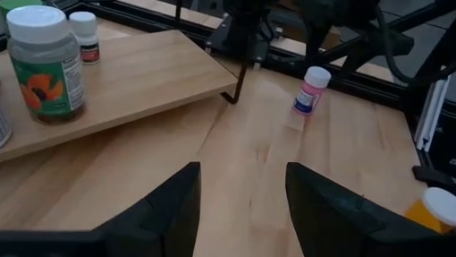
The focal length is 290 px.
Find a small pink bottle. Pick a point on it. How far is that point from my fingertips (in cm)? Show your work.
Where the fingertips would meet: at (247, 177), depth ~ 11.0 cm
Small pink bottle: at (317, 78), depth ~ 46.3 cm
Forward = object depth - fingertip depth = 46.3 - 11.0 = 35.3 cm
Right of the fingertips ~ 14.5 cm
Down from the fingertips ~ -9.7 cm
Straight-line distance = sqrt(forward**2 + right**2 + down**2) = sqrt(35.3**2 + 14.5**2 + (-9.7)**2) = 39.4 cm
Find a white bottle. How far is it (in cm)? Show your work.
Position in the image: (82, 18)
Edge pixels: (80, 12), (93, 64)
Apparent size = sqrt((93 - 80)**2 + (64 - 12)**2) = 54 px
Physical size ~ 7.2 cm
Depth = focal length * physical size / apparent size = 290 * 7.2 / 54 = 38.7 cm
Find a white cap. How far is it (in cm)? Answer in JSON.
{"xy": [37, 22], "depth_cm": 26.2}
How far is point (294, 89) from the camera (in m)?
0.563
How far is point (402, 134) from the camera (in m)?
0.516
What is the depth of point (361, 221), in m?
0.064
